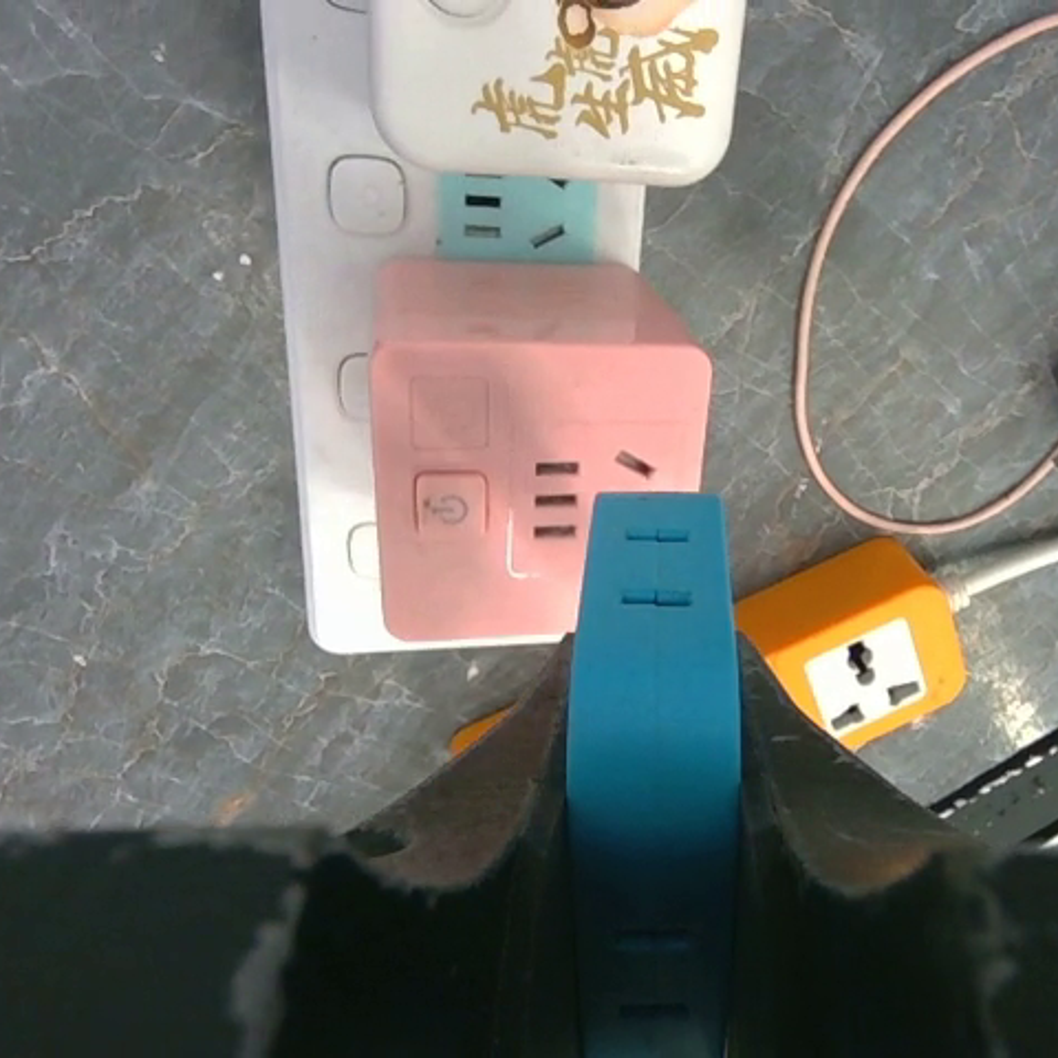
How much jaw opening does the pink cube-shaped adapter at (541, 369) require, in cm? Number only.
5.8

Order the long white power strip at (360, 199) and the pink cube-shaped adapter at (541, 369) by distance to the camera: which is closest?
pink cube-shaped adapter

